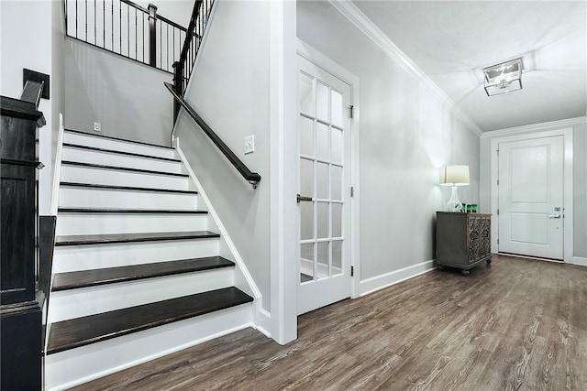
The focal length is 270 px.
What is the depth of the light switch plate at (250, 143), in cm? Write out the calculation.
Endpoints: (249, 135), (249, 154)
Real span ≈ 13.1 cm
Span in pixels = 154 - 135 = 19 px
Distance from the camera = focal length × real span / span in pixels = 270 × 13.1 / 19 = 186.2 cm
